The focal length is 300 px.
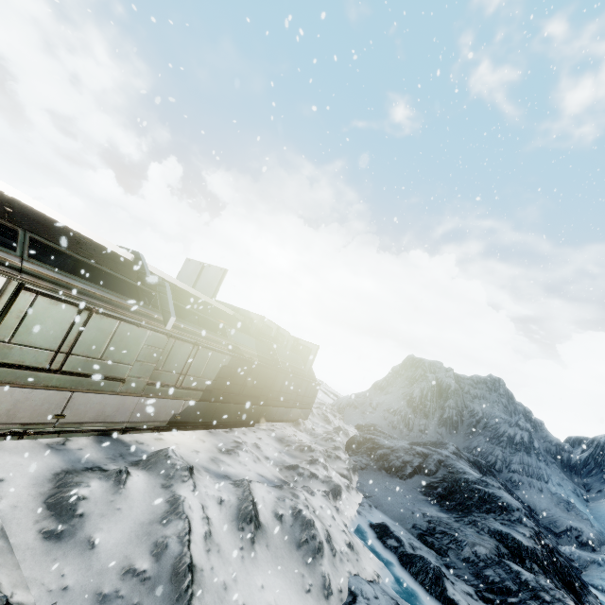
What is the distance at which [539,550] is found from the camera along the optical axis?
11172 mm

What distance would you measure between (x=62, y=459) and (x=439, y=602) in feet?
33.0

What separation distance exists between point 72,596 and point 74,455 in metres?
2.91

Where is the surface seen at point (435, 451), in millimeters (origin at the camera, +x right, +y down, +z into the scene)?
(8946, 10028, 20375)

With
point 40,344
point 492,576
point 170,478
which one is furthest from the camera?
point 492,576

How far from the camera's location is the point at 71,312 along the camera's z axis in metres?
6.21

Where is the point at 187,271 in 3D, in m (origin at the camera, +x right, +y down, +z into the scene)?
(-7.34, -1.96, 19.34)

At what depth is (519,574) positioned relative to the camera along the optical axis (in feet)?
31.2

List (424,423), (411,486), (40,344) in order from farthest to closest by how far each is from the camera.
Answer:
1. (424,423)
2. (411,486)
3. (40,344)

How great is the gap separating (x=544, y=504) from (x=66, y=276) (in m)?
33.8

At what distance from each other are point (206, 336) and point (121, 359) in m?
3.35

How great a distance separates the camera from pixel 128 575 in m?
4.50

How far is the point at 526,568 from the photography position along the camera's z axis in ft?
34.5

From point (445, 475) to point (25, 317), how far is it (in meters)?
20.3

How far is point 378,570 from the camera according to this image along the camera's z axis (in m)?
8.57

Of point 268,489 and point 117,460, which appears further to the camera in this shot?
point 268,489

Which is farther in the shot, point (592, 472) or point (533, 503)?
point (592, 472)

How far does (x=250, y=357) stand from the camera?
516 inches

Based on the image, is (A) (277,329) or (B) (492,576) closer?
(B) (492,576)

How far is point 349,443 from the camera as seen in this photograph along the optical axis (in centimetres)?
2030

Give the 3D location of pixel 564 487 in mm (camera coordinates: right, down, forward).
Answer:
(24051, 16944, 27734)

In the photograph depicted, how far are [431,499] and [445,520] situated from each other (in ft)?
6.88

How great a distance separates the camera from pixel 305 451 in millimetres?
13469
